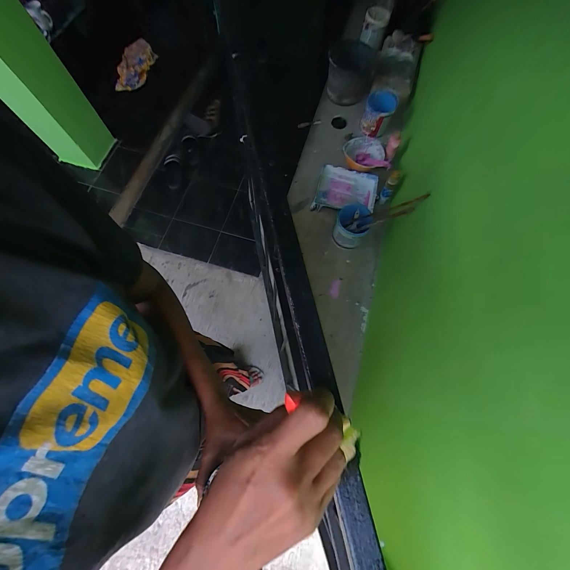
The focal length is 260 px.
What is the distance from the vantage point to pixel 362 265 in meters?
1.439

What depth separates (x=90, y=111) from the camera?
1.374 m

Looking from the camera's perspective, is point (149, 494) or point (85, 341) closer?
point (85, 341)

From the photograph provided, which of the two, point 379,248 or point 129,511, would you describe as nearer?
point 129,511

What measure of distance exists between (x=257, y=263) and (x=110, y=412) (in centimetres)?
131.1

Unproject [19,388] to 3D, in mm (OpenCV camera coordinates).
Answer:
(-157, 61, 156)

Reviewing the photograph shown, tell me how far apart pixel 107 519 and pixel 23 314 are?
0.173 metres

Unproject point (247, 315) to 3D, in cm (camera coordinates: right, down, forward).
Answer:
(-19.3, 15.8, 137.3)

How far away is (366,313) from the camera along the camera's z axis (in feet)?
4.581

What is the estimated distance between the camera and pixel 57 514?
17.6 cm

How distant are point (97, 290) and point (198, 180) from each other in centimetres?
153.6

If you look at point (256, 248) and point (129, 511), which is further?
point (256, 248)

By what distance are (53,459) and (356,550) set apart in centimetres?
27.6

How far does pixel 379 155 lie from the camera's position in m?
1.598

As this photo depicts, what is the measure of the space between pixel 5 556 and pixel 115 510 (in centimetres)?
7.6

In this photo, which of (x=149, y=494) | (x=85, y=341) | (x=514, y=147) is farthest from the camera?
(x=514, y=147)

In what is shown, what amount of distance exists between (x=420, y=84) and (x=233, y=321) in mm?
2057

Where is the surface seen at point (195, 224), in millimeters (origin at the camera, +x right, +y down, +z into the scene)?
(-513, -346, 1519)

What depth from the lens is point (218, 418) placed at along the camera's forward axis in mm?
372

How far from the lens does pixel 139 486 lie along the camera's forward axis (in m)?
0.238

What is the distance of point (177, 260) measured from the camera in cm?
146.1

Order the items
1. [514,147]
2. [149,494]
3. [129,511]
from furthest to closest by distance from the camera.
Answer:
[514,147] > [149,494] > [129,511]

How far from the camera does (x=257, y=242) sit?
143.9 centimetres
